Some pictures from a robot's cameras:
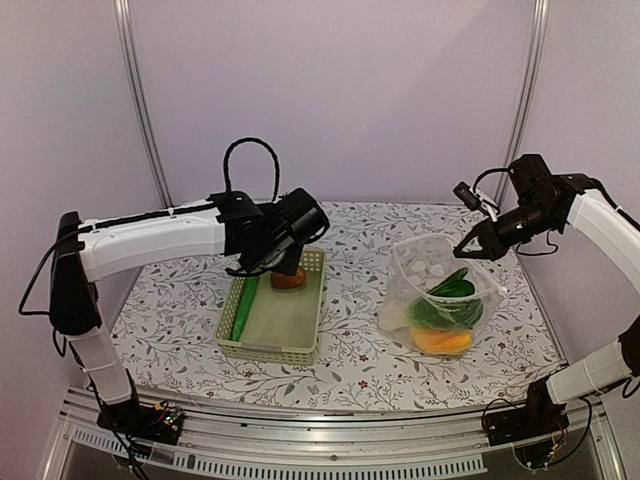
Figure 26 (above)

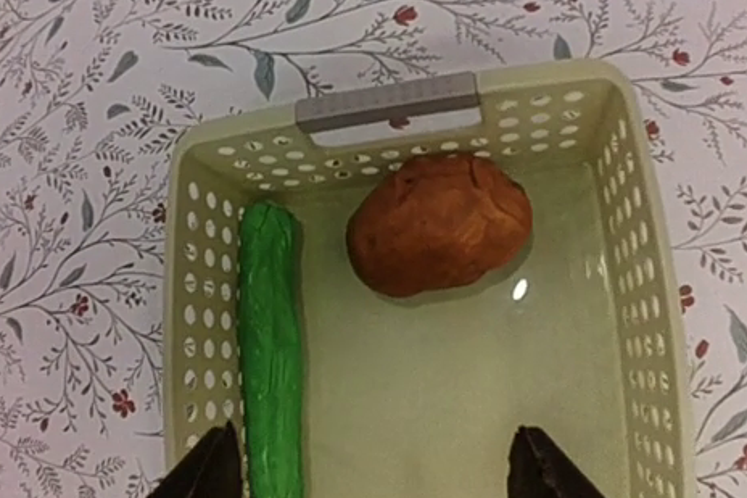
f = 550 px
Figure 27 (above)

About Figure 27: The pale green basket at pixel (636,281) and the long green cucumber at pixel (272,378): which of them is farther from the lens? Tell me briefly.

The long green cucumber lies farther out.

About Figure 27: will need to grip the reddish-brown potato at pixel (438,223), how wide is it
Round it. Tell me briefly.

Approximately 9 centimetres.

